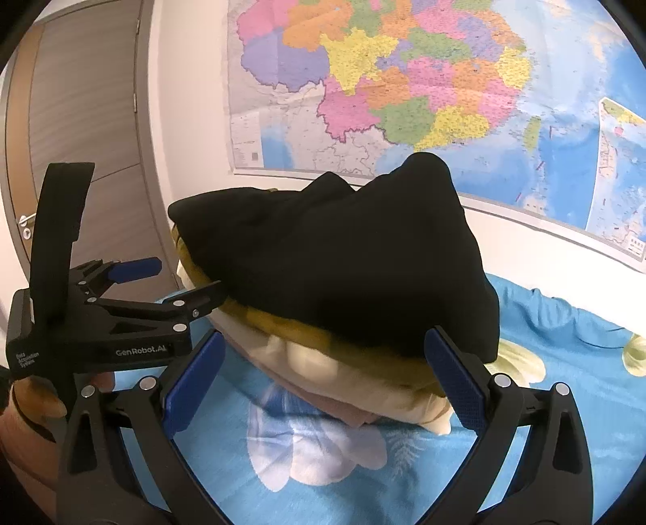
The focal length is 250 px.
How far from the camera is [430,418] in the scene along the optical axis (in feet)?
0.57

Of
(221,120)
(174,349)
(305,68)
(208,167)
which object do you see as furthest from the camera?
(208,167)

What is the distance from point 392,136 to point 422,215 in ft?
0.70

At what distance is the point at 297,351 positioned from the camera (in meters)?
0.21

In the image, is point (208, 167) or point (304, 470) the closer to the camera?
point (304, 470)

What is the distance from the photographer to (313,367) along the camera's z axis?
0.20 m

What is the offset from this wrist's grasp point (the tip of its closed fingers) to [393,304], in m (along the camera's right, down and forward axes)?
(0.042, -0.009, 0.023)

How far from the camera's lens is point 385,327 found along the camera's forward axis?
0.503 feet

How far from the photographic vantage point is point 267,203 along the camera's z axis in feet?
1.14

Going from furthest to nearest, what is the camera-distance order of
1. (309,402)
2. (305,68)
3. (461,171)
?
(305,68), (461,171), (309,402)

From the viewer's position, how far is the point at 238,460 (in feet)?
0.57

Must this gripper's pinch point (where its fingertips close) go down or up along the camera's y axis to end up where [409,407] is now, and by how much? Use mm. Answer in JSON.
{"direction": "down", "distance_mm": 86}

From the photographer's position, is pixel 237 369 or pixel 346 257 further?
pixel 237 369

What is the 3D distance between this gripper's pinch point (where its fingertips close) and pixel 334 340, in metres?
0.05

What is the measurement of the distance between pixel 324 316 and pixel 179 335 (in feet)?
0.31

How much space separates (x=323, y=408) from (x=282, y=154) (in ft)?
1.58

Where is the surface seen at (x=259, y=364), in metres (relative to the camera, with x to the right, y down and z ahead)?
(-0.075, 0.120, 0.268)

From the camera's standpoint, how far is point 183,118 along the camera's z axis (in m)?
0.74

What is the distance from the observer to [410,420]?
0.18 m

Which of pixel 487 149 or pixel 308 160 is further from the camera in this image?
pixel 308 160

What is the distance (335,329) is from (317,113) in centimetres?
39.7

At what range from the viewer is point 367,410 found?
0.608ft

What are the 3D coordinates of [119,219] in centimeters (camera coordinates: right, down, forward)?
(-102.4, -21.1, 93.8)

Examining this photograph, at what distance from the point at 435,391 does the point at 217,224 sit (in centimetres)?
30.7

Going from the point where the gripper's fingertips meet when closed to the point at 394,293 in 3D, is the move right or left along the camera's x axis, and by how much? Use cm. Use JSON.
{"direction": "right", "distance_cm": 4.3}

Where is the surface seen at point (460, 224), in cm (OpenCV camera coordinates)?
(10.7, -2.9, 17.7)

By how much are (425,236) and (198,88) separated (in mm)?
852
